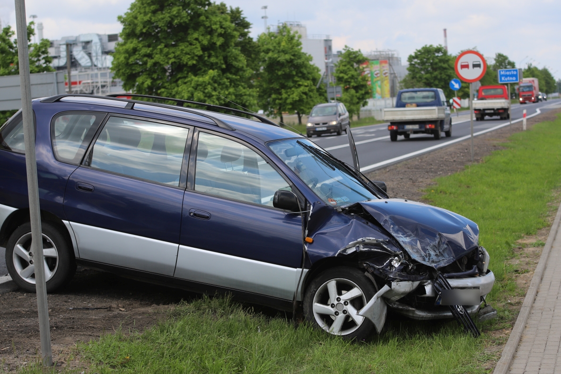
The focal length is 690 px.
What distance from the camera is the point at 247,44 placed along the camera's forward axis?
70.7 meters

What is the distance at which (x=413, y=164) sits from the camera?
18.4m

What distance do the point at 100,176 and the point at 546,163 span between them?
15393 millimetres

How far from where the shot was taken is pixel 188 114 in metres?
5.89

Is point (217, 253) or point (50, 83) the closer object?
point (217, 253)

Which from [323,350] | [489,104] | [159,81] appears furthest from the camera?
[489,104]

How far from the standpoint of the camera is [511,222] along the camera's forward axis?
1007 cm

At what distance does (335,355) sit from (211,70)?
3806 cm

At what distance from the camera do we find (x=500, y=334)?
5.40 metres

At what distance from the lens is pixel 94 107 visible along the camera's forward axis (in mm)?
6134

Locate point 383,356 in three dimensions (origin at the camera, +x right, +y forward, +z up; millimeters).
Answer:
(703, 4714, -1156)

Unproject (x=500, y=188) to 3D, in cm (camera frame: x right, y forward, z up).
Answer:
(433, 1364, -4)

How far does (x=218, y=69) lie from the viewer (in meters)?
42.2

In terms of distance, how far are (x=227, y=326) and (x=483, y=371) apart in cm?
178

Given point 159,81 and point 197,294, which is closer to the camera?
point 197,294

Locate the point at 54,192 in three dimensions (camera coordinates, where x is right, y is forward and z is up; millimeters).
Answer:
(-1912, 5875, -44)

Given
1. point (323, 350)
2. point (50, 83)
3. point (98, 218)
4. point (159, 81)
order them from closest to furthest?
1. point (323, 350)
2. point (98, 218)
3. point (50, 83)
4. point (159, 81)

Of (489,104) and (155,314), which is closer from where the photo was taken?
(155,314)

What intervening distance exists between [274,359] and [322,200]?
1.30 m

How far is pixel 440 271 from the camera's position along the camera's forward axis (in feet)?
16.7

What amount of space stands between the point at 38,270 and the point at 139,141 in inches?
81.4

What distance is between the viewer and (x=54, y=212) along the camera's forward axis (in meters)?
5.84

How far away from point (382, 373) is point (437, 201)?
7720 mm
